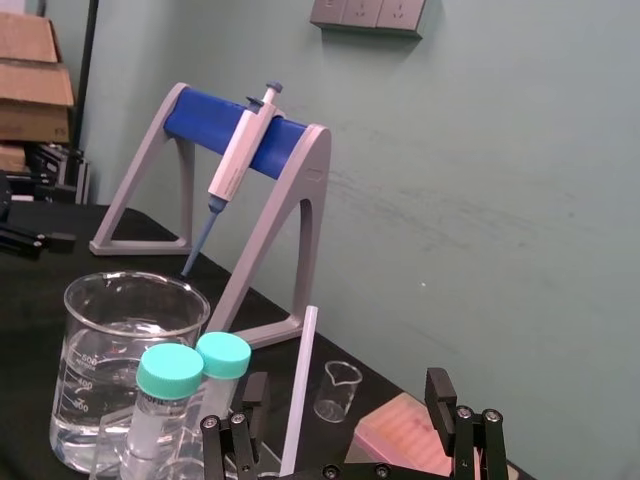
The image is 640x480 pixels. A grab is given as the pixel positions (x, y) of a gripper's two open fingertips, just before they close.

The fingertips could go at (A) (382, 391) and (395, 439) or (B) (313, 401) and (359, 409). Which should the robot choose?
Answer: B

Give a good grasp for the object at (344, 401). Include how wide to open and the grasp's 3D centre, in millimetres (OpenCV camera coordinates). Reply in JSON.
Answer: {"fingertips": [[307, 383], [362, 407]], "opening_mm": 61, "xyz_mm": [11, 154, 406]}

